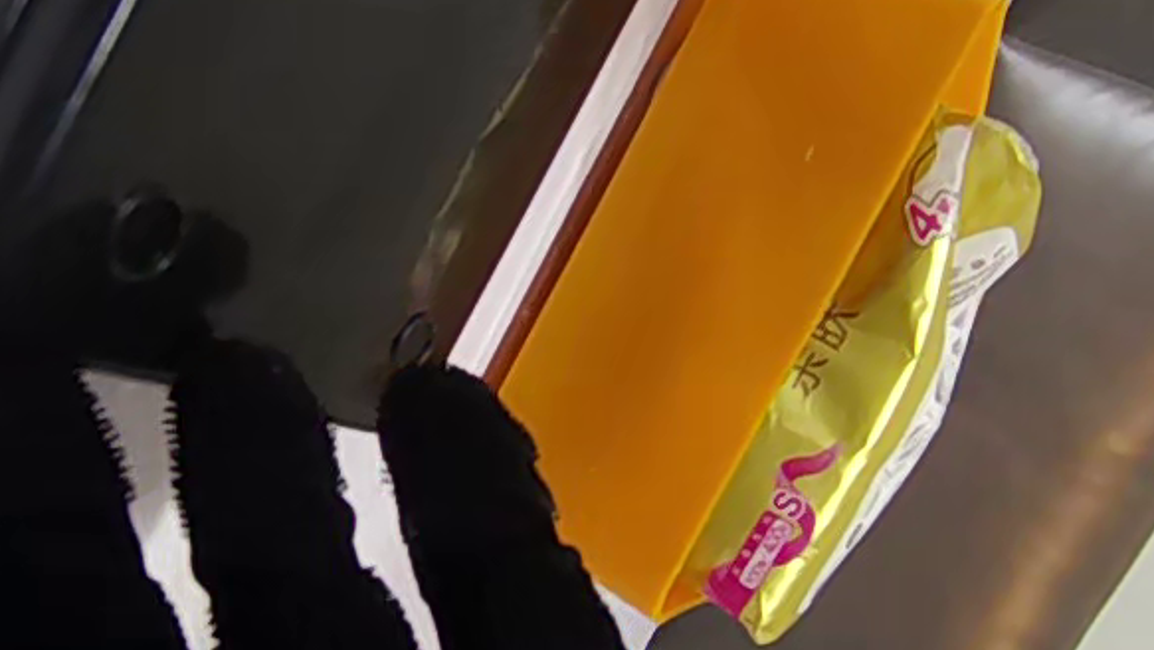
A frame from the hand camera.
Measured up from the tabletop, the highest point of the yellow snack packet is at eighty-eight millimetres.
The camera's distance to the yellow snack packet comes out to two hundred forty-eight millimetres.
